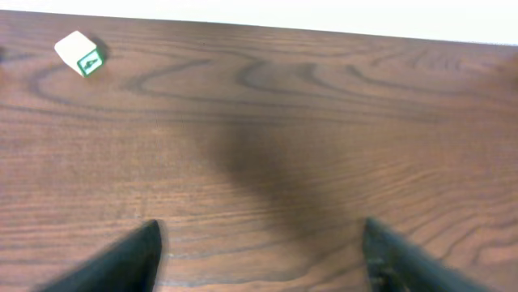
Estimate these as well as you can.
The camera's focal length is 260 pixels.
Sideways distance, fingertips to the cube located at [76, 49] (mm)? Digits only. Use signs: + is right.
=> -199
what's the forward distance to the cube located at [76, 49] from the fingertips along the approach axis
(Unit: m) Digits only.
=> 0.229
